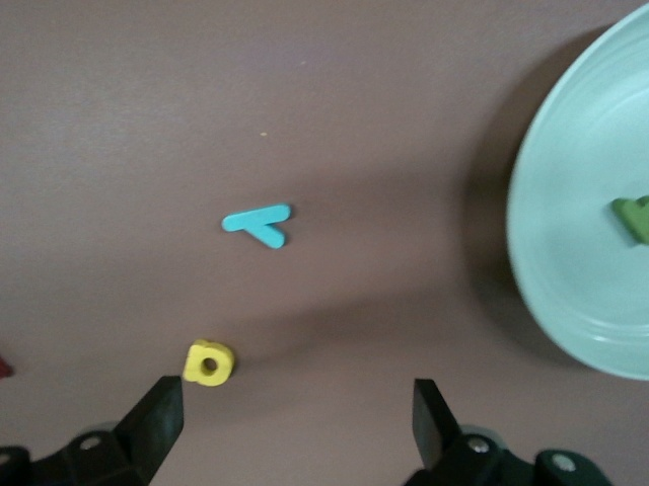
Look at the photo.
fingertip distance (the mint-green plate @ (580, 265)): 17.1cm
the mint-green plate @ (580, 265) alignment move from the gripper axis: right 15.5cm, then up 4.1cm
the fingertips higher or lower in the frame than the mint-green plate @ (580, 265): lower
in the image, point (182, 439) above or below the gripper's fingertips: below
